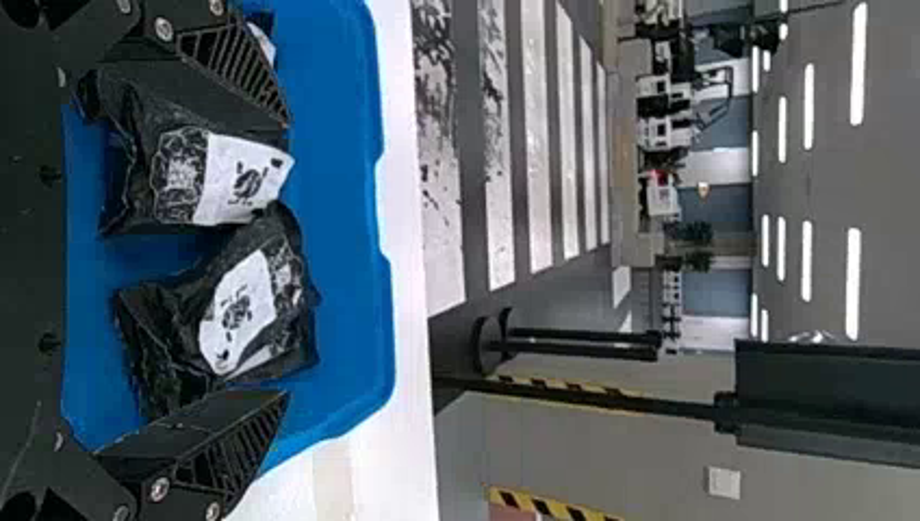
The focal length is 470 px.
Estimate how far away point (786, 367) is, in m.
1.387
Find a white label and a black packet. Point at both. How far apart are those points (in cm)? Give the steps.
White label: pixel (241, 313), depth: about 28.7 cm
Black packet: pixel (215, 324), depth: about 26.5 cm
Difference across the image: about 0.6 cm
Depth difference = 28.7 - 26.5 = 2.2 cm
Total distance = sqrt(difference across the image^2 + depth difference^2) = sqrt(0.6^2 + 2.2^2) = 2.3 cm
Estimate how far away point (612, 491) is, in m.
2.317
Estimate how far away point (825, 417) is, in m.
1.284
